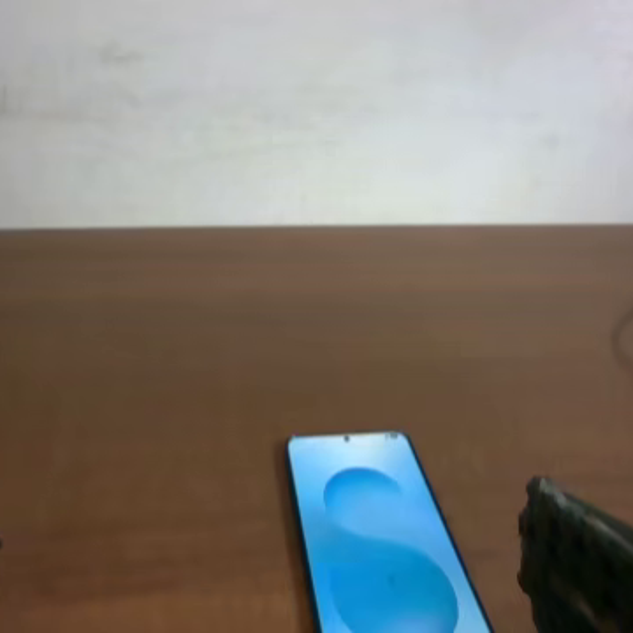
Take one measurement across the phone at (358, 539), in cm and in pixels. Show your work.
Real size ≈ 7.5 cm
Edges: (304, 549), (445, 525)
Size in the image = √((445 − 304)² + (549 − 525)²) = 143 px
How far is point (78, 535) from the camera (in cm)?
28.4
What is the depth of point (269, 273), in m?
0.531
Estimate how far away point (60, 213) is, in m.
0.586
